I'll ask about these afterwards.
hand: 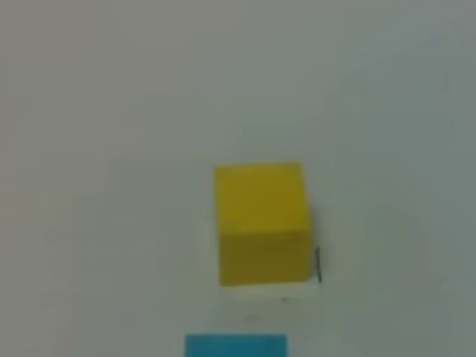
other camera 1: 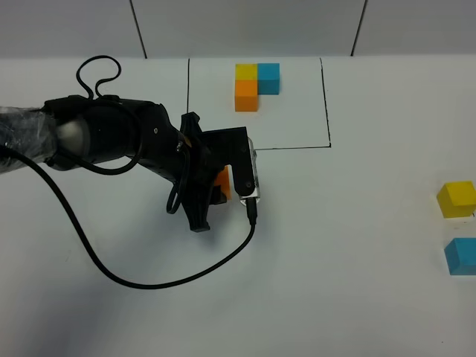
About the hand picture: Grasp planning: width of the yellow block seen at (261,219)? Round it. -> It measures about 4 cm.
